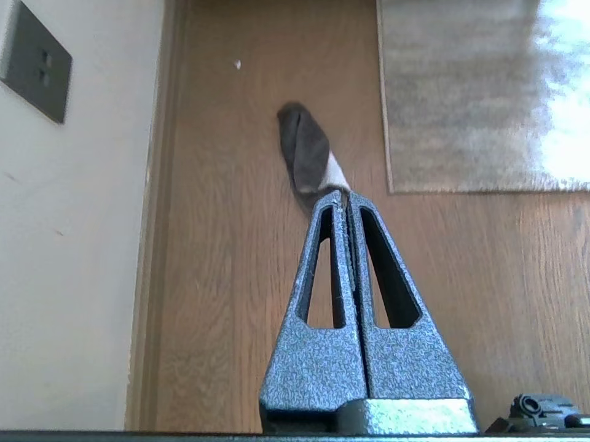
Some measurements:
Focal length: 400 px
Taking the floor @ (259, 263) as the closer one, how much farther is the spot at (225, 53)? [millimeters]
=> About 105 millimeters.
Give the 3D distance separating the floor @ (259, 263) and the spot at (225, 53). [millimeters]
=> About 425 millimeters.
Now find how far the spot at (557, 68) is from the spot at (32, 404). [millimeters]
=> About 974 millimeters.
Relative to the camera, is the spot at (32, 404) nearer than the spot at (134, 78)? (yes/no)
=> Yes.
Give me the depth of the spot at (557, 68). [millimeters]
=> About 760 millimeters.
